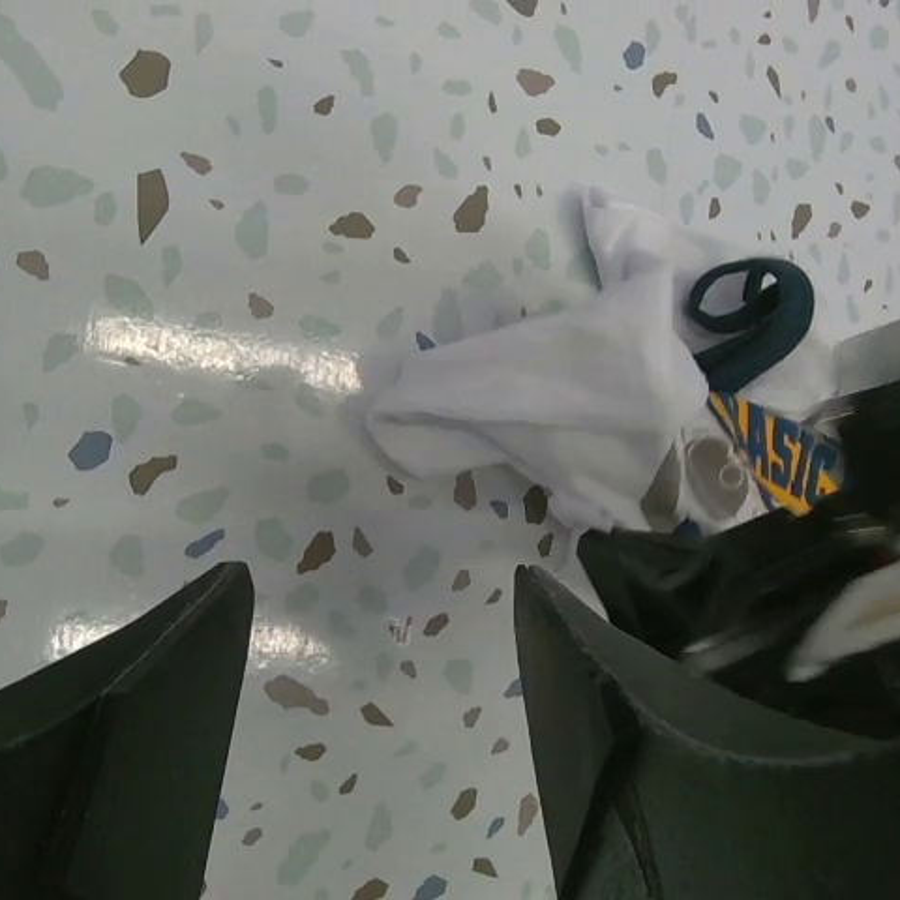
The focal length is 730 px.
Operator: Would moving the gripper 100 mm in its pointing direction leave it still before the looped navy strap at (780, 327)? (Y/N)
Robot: Y
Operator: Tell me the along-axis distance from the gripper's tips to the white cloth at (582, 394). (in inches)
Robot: Approx. 4.3 in
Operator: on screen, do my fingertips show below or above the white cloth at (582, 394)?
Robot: Below
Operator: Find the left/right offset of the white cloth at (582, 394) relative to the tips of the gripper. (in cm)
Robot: Right by 6.7 cm
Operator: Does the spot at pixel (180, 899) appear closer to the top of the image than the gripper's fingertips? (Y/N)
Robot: N
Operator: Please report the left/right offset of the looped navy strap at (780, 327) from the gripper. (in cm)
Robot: Right by 16.6 cm
